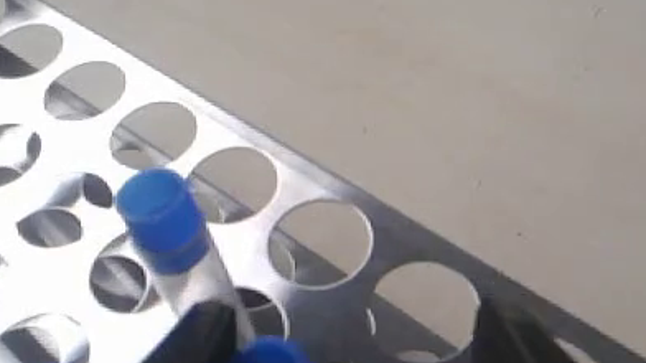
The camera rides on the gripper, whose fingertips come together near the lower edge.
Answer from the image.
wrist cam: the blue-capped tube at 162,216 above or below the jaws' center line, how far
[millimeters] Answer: 16 up
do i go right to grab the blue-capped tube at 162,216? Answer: No
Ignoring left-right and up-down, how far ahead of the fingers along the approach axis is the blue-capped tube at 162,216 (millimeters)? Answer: 15
